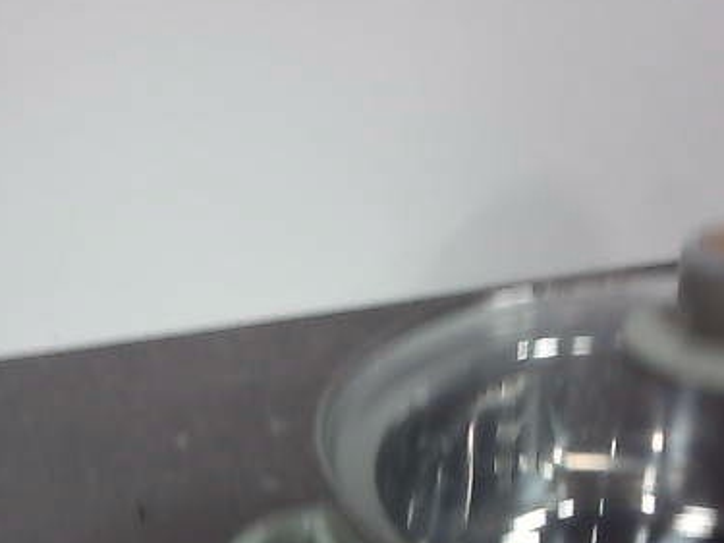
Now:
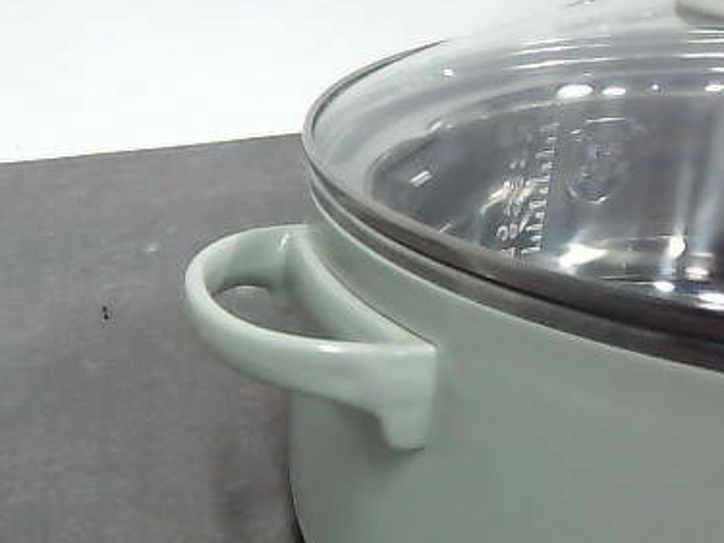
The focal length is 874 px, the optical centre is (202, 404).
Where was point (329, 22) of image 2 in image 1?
[336, 221]
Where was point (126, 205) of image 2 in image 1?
[156, 396]
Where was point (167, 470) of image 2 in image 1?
out of view
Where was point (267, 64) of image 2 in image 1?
[281, 258]
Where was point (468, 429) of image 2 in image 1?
out of view
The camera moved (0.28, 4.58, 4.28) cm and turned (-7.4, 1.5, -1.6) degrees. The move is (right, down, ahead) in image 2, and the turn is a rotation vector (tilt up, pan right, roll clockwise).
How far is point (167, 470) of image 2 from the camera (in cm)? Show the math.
Match in image 1: out of view, so can't triangulate
Depth by eye ≈ 35.1 cm
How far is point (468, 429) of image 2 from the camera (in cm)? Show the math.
Match in image 1: out of view, so can't triangulate
Depth by eye ≈ 17.3 cm
